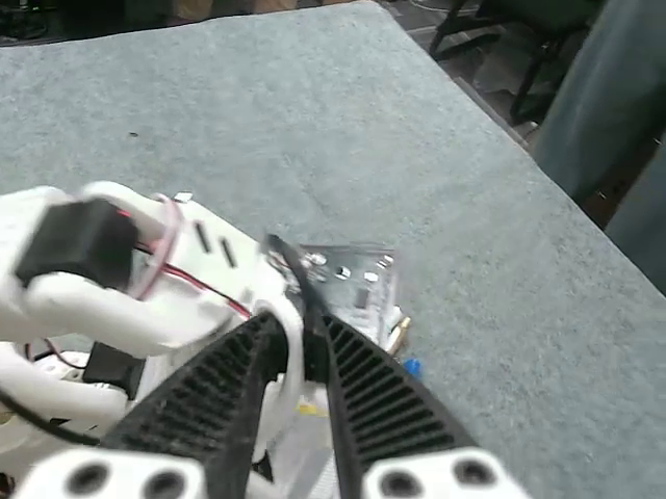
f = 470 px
> Measured from the camera, is point (286, 317) farther than point (401, 51)? Return a boolean.
false
> Measured from the camera, is point (587, 410) farther than point (474, 167)? Return a boolean.
false
> Measured from the camera, is point (497, 60) farther than point (300, 186)? Return a boolean.
true
> Give the depth of point (351, 40) relative to the camera. Tell me briefly.
706 mm from the camera.
